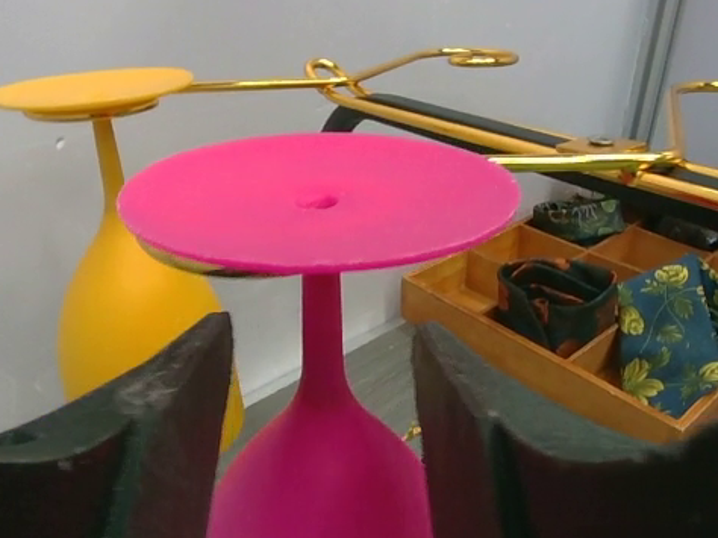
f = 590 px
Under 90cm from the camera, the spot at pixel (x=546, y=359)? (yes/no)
yes

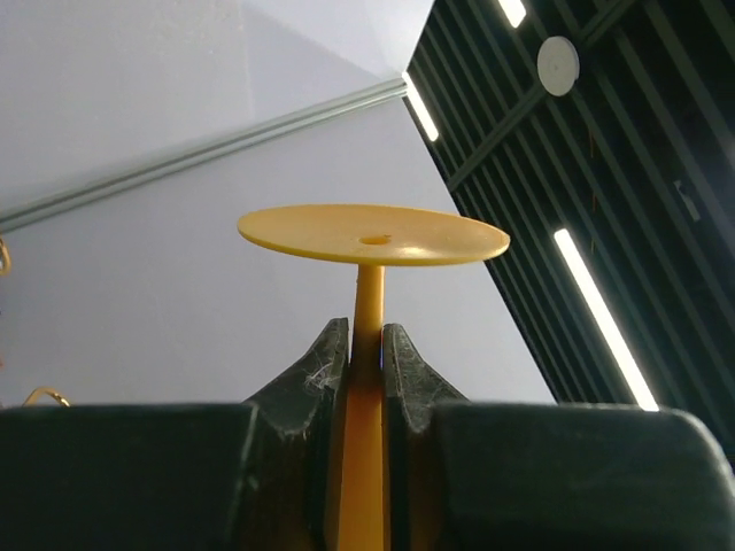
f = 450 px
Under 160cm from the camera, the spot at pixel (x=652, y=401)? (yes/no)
no

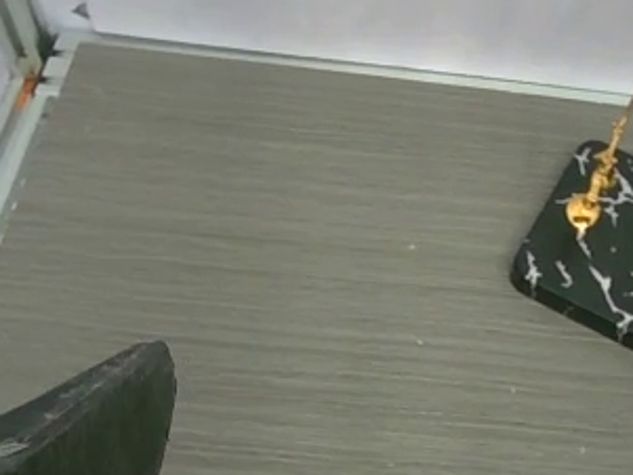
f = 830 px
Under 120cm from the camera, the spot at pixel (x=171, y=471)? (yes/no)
yes

